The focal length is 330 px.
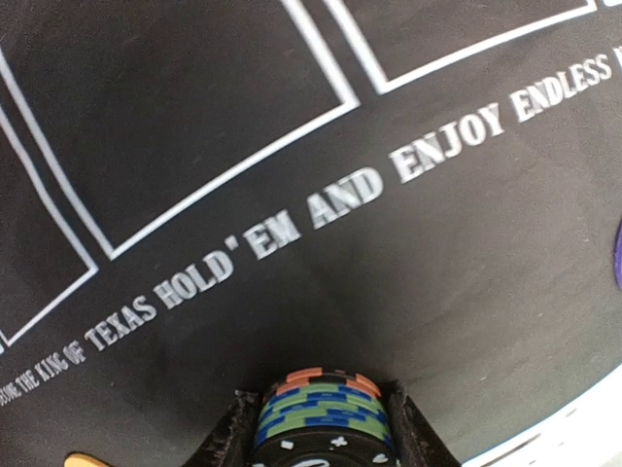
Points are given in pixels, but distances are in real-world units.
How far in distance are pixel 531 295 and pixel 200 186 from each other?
0.312 ft

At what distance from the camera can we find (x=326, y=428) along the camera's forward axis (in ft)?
0.221

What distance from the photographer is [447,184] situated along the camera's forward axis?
71 mm

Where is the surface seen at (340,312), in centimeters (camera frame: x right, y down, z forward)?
(0.5, 1.8, 8.1)

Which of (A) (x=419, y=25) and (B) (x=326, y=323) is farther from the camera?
(B) (x=326, y=323)

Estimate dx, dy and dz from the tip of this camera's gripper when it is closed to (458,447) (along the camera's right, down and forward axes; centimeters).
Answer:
(5.5, 3.1, 1.4)

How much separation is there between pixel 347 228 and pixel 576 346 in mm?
100

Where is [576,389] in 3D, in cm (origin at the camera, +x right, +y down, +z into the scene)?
(11.1, 6.4, 10.2)

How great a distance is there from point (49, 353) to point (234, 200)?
0.094 metres

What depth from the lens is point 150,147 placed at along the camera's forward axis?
0.065 metres

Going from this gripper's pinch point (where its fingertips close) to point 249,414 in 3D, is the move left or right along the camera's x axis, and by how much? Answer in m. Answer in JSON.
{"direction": "left", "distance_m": 0.021}

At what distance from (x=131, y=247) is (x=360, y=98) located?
65 millimetres

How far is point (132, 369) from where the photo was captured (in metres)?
0.087

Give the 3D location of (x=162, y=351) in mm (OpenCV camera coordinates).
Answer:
(-46, 32, 85)

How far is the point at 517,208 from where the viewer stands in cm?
7.4

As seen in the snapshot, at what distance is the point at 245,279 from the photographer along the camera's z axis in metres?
0.077

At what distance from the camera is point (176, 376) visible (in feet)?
0.287

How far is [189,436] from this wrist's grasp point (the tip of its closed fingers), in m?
0.052

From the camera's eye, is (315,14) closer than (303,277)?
Yes

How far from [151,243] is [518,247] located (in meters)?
0.095

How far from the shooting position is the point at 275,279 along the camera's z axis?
0.255ft

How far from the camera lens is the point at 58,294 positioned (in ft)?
0.252

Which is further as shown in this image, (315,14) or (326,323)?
(326,323)

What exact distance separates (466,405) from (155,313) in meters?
0.105

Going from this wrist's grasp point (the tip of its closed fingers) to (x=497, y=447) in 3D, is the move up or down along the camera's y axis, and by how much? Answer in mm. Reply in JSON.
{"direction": "down", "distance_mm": 38}
